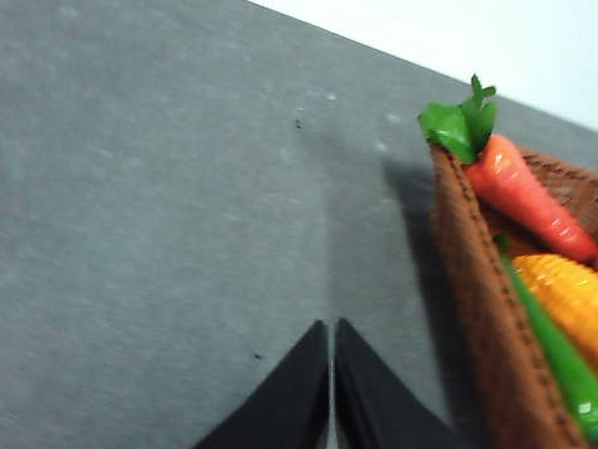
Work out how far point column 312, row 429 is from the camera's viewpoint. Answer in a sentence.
That's 3.8 inches.
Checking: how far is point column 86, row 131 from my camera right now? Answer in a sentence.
I'd say 14.7 inches.
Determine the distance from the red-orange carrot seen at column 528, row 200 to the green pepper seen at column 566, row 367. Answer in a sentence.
It's about 5.6 inches.
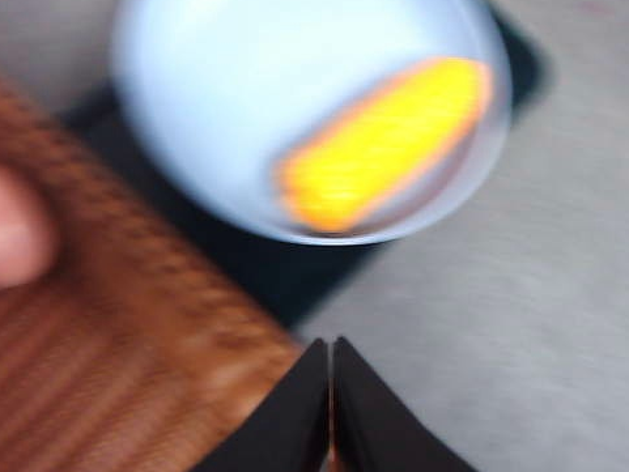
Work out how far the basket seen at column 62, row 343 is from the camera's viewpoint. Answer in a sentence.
That's 11.3 inches.
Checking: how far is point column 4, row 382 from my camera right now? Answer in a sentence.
I'd say 11.0 inches.
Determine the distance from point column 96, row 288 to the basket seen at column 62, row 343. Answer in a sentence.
It's about 1.1 inches.
